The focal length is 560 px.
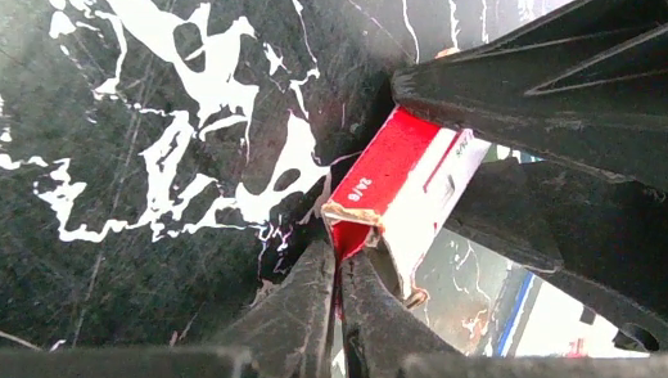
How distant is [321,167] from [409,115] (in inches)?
1.18

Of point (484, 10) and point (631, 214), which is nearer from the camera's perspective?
point (631, 214)

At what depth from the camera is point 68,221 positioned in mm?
87

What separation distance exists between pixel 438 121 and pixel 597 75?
40mm

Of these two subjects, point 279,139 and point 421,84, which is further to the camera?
point 421,84

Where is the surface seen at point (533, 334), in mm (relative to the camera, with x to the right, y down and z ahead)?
(181, 131, 497)

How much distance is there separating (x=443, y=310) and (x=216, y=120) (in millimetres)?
182

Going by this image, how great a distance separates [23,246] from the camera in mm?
82

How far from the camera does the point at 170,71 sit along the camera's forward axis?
0.313 ft

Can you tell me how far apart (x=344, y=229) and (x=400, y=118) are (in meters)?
0.038

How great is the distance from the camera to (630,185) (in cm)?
16.3

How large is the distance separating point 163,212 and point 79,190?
0.018 metres

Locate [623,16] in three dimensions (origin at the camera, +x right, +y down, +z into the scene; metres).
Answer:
(0.076, -0.045, 0.143)

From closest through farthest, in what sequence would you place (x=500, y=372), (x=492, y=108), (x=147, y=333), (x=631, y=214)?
(x=500, y=372), (x=147, y=333), (x=492, y=108), (x=631, y=214)

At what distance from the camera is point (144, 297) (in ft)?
0.342

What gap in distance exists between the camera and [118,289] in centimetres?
9.9

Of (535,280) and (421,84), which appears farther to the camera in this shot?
(535,280)

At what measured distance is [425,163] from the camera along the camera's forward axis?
14.0cm

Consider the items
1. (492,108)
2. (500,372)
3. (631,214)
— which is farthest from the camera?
(631,214)

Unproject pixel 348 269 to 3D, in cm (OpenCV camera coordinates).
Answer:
(0.3, 1.7, 12.1)

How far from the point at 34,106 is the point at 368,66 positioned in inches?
3.53

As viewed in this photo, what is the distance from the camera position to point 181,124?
0.330ft

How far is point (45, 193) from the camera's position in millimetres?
83
